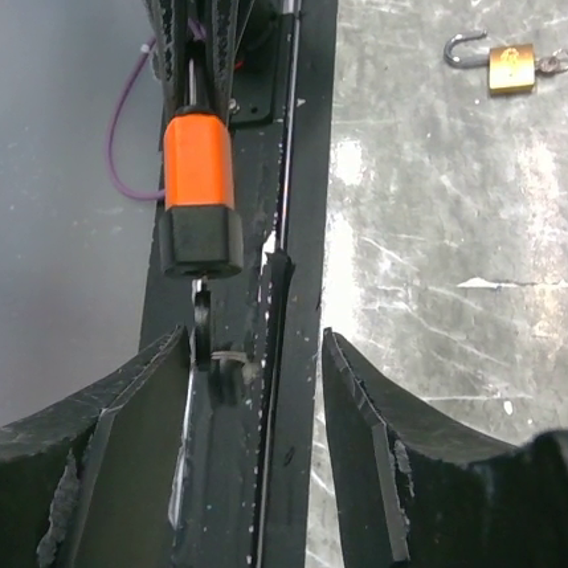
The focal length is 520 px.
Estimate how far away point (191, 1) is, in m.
0.142
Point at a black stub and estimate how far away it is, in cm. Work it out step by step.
Position in the image: (199, 236)
Edge pixels: (159, 241), (241, 241)
Size in pixels = 241 − 159 = 82 px
Actual size ≈ 2.2 cm
Distance = focal length × actual size / size in pixels = 520 × 2.2 / 82 = 14.0 cm
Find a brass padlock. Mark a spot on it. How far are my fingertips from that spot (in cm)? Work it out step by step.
Where the fingertips would meet: at (253, 345), depth ≈ 14.9 cm
Brass padlock: at (514, 65), depth ≈ 39.6 cm
Forward = object depth − fingertip depth = 39.6 − 14.9 = 24.7 cm
Right of the fingertips ≈ 19.2 cm
Down from the fingertips ≈ -18.3 cm
Total distance = √(forward² + right² + down²) = √(24.7² + 19.2² + (-18.3)²) = 36.2 cm
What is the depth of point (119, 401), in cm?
9.2
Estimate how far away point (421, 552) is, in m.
0.058
